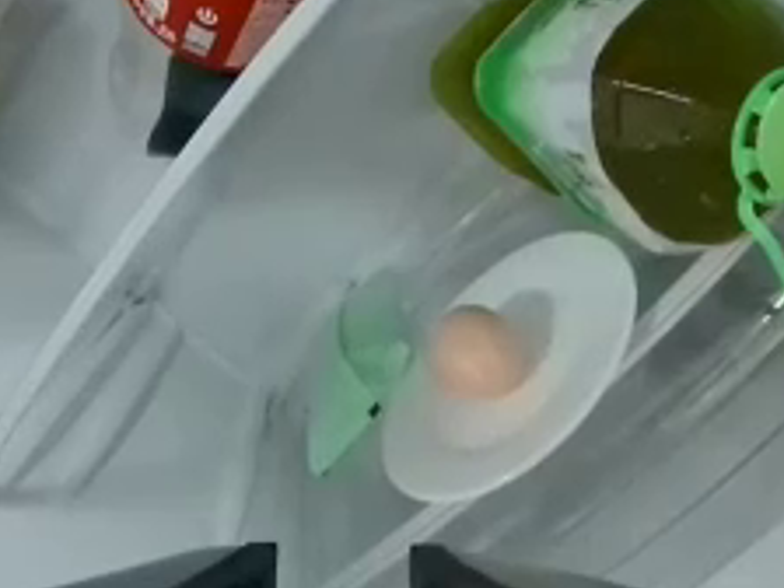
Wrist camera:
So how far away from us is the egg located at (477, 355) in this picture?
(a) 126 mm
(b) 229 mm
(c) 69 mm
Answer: b
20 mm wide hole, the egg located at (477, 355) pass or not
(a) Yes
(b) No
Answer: b
